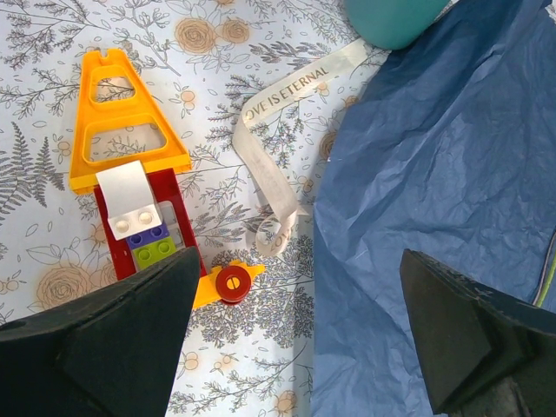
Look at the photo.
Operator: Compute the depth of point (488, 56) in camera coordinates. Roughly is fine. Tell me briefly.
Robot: About 0.33m from the camera.
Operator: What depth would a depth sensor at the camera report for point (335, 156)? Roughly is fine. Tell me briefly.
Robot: Somewhere near 0.36m.
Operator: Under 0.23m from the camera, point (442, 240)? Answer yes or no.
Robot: no
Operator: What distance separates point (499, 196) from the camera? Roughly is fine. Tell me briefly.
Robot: 0.41m from the camera.
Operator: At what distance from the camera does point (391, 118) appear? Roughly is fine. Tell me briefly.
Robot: About 0.35m from the camera.
